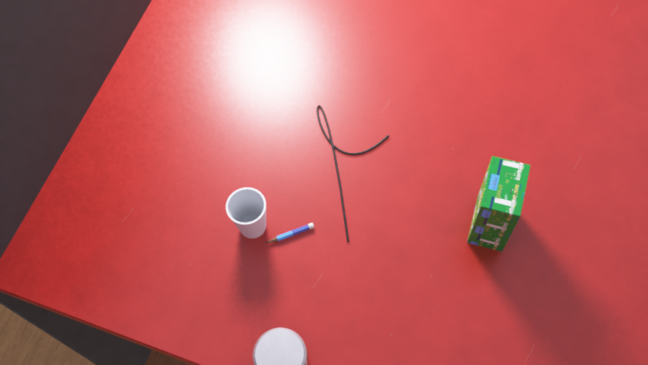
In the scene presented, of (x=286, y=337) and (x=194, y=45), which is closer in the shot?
(x=286, y=337)

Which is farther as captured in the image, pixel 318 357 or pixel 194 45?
pixel 194 45

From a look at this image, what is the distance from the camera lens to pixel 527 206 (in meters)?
1.264

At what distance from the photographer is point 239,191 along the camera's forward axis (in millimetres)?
1205

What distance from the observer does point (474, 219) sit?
1178 millimetres

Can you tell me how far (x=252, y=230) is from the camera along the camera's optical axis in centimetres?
121.4

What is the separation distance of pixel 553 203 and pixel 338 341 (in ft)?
1.464

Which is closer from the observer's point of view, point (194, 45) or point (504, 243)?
point (504, 243)

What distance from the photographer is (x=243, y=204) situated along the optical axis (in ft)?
4.068

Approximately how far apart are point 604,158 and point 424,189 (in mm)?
328

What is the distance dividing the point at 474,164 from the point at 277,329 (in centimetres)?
46.2

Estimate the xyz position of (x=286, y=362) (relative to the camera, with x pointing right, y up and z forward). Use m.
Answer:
(-0.059, -0.281, 1.129)

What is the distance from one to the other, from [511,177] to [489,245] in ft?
0.508

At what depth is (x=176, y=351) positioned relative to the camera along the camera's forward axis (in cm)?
117.9

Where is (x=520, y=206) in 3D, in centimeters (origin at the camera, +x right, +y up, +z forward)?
(29.8, -3.7, 109.8)

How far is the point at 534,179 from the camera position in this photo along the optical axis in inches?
50.61

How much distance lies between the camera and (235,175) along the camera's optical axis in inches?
51.73
